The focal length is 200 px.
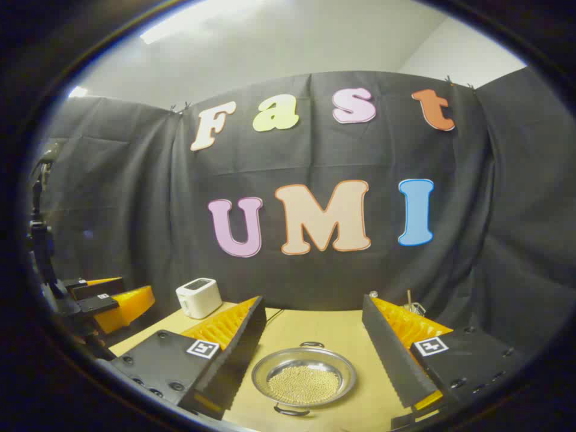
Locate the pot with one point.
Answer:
(303,377)

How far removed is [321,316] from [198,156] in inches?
43.18

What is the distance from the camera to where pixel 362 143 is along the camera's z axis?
706 mm

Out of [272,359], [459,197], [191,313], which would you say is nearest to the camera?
[272,359]

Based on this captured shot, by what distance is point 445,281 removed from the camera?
619 millimetres

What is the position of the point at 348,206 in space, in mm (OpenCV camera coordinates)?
(240, -45, 731)

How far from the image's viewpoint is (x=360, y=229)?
723 mm

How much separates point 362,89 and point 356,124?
25.6cm

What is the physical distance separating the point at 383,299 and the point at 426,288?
0.220 metres

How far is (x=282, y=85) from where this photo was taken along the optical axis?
0.792 m

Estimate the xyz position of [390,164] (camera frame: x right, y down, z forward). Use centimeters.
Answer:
(41.1, -24.4, 68.0)

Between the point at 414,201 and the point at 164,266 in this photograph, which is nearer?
the point at 414,201

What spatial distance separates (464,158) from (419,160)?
27.0 cm

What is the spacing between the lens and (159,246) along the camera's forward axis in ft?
3.021

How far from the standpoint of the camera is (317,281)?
0.786m

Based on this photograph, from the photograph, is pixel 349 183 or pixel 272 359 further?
pixel 349 183

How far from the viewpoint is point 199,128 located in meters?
0.929

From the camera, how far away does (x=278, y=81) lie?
0.797 metres
